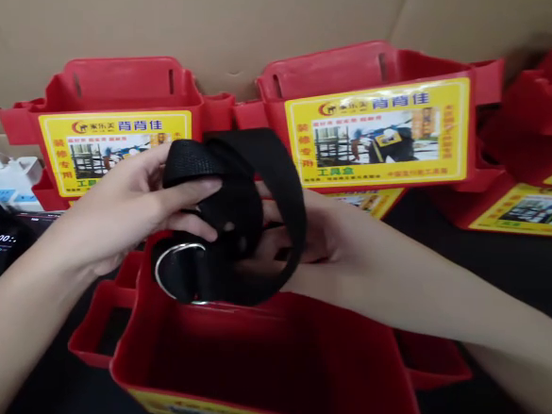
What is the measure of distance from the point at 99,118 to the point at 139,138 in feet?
0.131

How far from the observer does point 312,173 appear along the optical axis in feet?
0.953

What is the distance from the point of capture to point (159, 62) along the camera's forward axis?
27.0cm

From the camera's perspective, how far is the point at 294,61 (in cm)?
32.1

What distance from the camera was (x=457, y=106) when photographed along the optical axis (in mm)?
263

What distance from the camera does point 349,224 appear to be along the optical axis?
166mm

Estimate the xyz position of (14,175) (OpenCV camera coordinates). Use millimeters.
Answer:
(-332, -41, 317)

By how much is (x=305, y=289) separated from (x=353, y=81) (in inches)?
11.50

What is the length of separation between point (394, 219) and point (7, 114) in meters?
0.536

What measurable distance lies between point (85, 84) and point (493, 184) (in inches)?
18.75

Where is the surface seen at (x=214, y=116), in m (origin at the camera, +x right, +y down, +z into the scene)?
(-0.051, -0.109, 0.266)

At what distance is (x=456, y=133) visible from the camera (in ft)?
0.906

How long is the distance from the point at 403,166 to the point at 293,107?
4.30 inches

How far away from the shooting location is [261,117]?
267mm

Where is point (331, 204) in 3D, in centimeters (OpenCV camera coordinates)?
(2.6, -0.3, 17.3)

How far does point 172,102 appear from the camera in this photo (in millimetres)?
309

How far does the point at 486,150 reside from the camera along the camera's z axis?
1.417ft
